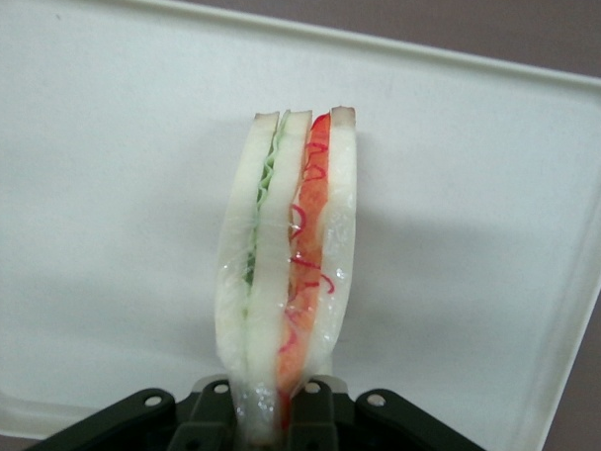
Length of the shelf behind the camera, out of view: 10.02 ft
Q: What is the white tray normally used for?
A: Holding or carrying things
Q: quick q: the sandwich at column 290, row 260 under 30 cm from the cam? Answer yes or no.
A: yes
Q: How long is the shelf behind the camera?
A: The shelf behind the camera is 10.02 ft long.
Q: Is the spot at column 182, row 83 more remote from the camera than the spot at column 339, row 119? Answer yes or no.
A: yes
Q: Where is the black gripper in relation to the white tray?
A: The black gripper is above the white tray, at the bottom edge of the photo.
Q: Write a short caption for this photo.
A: Wrapped sandwich held by a gripper
